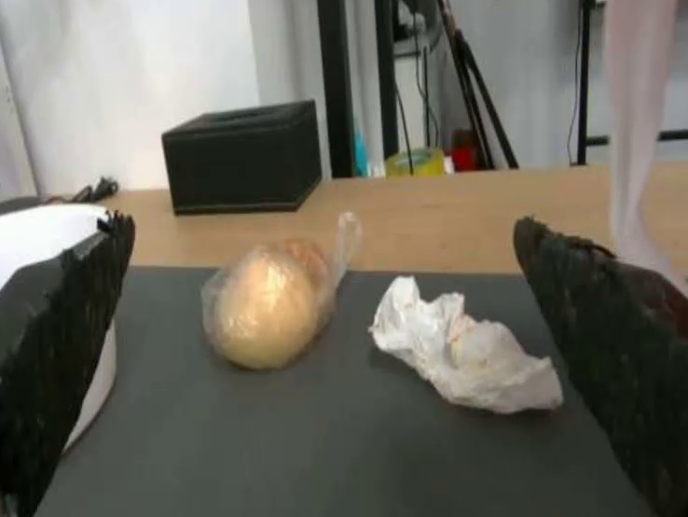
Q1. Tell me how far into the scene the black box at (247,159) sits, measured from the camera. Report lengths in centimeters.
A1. ~61.5 cm

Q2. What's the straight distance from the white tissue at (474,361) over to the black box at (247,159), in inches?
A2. ~15.8 in

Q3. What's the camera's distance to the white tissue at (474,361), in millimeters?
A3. ~277 mm

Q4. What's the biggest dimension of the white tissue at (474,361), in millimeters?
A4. ~119 mm

